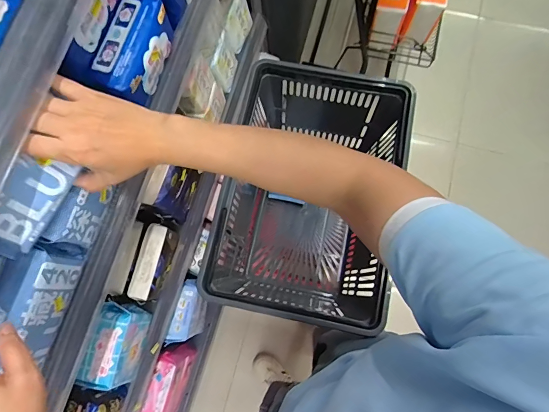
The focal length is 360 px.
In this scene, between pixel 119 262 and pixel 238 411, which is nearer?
pixel 119 262

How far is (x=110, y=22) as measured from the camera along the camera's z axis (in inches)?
17.78

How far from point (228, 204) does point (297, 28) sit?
1057mm

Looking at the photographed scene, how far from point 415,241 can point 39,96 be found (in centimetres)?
33.5

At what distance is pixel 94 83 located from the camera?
17.14 inches

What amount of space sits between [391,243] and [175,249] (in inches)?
23.64

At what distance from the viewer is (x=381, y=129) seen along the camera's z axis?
2.602 ft

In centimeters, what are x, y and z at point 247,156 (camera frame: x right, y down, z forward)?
(-2.6, -4.8, 34.5)

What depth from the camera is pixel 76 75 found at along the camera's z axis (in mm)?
434

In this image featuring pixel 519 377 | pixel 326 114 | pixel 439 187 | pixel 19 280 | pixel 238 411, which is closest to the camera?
pixel 519 377

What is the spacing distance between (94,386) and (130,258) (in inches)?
9.22

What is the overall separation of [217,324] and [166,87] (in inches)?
31.87

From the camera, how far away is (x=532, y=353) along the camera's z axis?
0.625 ft

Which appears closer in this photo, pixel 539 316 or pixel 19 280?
pixel 539 316

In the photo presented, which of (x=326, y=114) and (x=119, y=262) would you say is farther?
(x=326, y=114)

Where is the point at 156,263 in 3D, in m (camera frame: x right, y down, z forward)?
(-0.234, 0.114, 0.708)

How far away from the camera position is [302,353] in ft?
3.90

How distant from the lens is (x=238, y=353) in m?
1.19

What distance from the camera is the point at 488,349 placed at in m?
0.20

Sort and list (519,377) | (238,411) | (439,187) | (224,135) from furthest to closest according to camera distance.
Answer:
(439,187), (238,411), (224,135), (519,377)

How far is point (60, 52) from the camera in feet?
1.06

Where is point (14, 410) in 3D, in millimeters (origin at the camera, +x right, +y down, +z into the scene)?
(-202, 158, 277)

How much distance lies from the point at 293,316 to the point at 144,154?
38.0 cm
